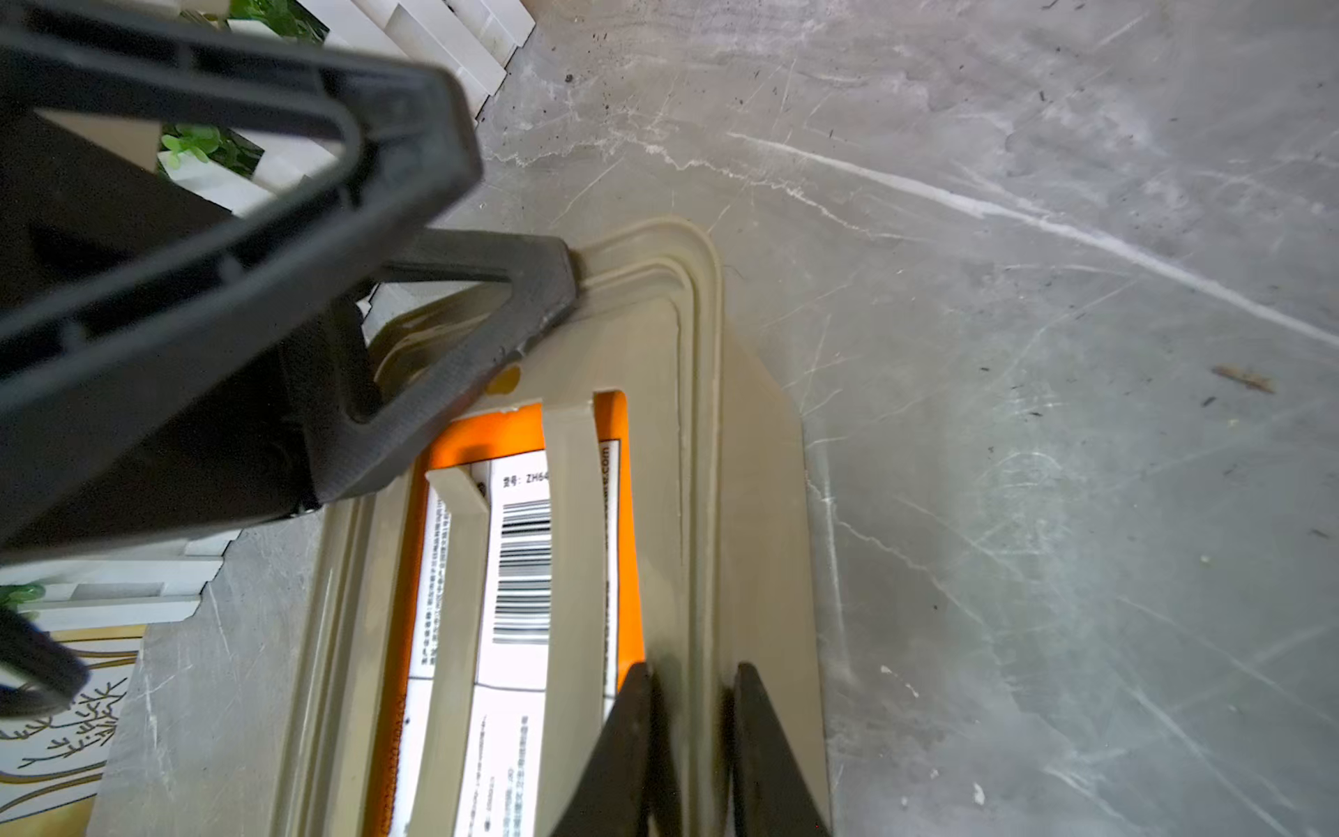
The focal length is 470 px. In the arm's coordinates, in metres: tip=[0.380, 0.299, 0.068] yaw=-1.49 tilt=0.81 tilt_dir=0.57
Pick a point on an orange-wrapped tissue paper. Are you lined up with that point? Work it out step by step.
Orange-wrapped tissue paper: at (522, 572)
Spot straight below the gripper: (686, 688)
Offset right in the picture: about -0.050 m
Offset up in the picture: about 0.018 m
Picture right, in the arm's axes = (cos(yaw), sin(yaw)) = (cos(-1.49), sin(-1.49)) = (0.081, -0.997)
Picture up, in the arm's axes = (-sin(yaw), cos(yaw)) = (0.997, 0.081)
Move = offset right * picture right + offset up * picture up = -0.050 * (0.081, -0.997) + 0.018 * (0.997, 0.081) = (0.014, 0.051) m
Target = tip + move = (0.380, 0.299) + (0.014, 0.051) = (0.394, 0.350) m
Distance to move = sqrt(0.014^2 + 0.051^2) = 0.053 m
Lined up (within 0.02 m)? 0.053 >= 0.02, so no
